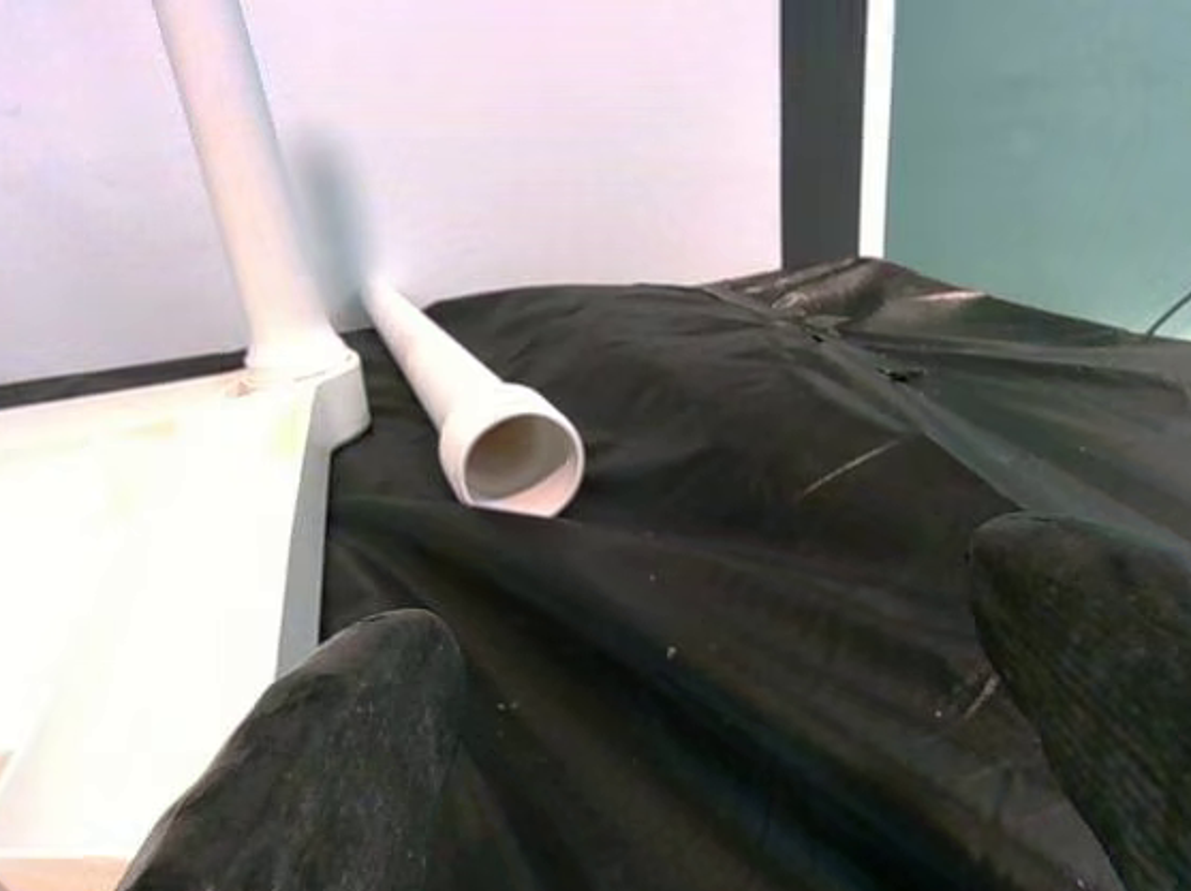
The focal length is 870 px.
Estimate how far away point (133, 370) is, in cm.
62.6
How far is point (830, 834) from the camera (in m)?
0.20
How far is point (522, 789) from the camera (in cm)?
21.9
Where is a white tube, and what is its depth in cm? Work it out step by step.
Pixel: (296, 342)
Edge pixels: (210, 195), (283, 172)
Size in pixels = √((283 - 210)² + (195 - 172)²) = 77 px
Real size ≈ 3.5 cm
Depth = focal length · real size / size in pixels = 870 · 3.5 / 77 = 39.5 cm
